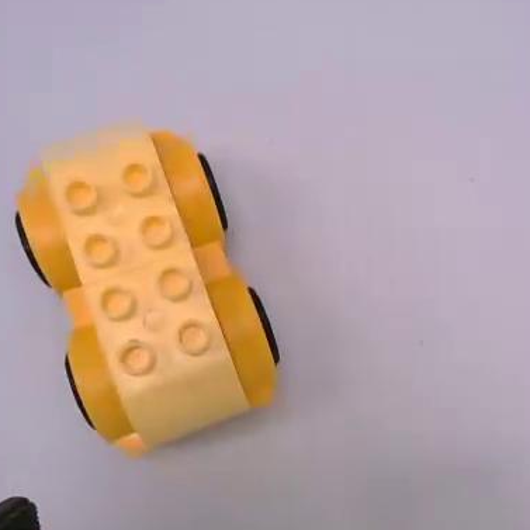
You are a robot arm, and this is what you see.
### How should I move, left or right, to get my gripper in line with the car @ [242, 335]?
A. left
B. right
A

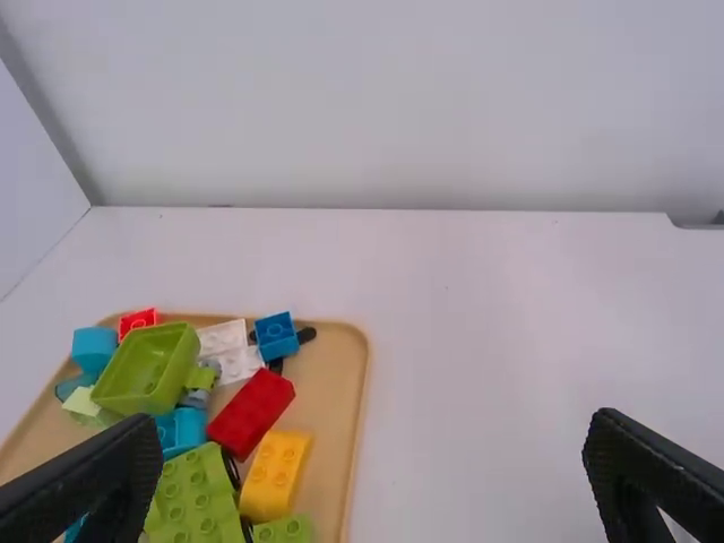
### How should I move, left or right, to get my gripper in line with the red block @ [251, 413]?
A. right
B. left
B

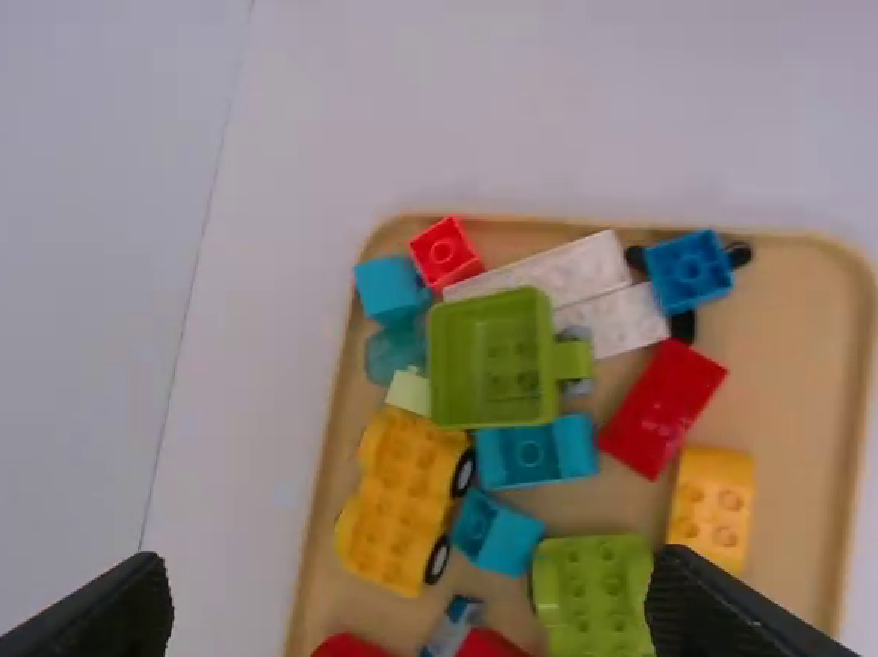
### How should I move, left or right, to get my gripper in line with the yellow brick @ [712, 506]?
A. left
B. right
B

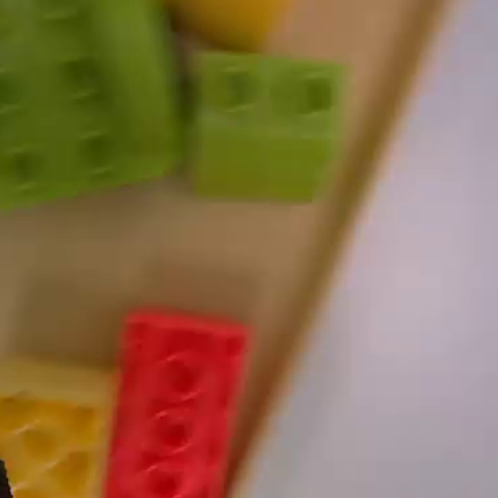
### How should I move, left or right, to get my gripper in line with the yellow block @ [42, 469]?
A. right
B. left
B

